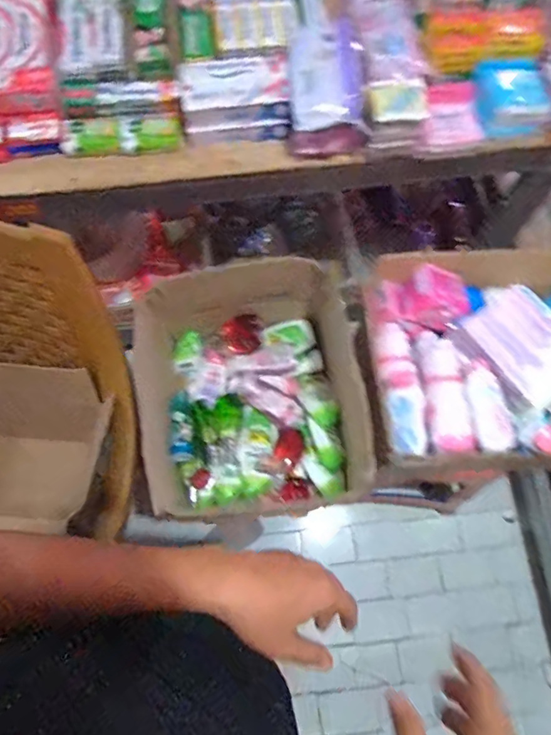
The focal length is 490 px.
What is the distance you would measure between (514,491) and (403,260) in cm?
86.5

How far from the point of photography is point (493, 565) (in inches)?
53.07

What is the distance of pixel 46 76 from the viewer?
0.74 m

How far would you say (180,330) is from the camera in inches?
34.59

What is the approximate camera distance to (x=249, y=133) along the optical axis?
76.1cm

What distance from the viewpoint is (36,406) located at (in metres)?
1.04

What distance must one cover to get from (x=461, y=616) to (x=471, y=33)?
4.301 ft

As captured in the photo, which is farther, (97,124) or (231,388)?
(231,388)

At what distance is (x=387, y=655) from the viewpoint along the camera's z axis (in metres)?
1.24

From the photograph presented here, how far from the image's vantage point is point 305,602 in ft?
1.31

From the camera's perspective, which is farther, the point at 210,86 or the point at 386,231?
the point at 386,231

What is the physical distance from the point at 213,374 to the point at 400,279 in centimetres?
37.0

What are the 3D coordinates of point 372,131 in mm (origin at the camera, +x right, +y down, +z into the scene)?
(142, -346, 715)

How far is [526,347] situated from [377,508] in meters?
0.79

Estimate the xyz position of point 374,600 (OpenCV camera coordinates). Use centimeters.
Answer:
(26.1, 61.3, 128.5)

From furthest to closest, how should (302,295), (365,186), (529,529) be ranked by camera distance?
1. (365,186)
2. (529,529)
3. (302,295)

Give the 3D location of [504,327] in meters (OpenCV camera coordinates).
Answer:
(0.332, -0.058, 0.705)

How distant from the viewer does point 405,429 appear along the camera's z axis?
0.67 metres

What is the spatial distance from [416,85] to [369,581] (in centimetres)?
115.0

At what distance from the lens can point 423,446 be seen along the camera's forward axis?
67.8 cm

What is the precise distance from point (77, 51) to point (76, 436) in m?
0.74

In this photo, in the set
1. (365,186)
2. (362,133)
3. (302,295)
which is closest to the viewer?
(362,133)

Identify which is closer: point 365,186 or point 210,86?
point 210,86
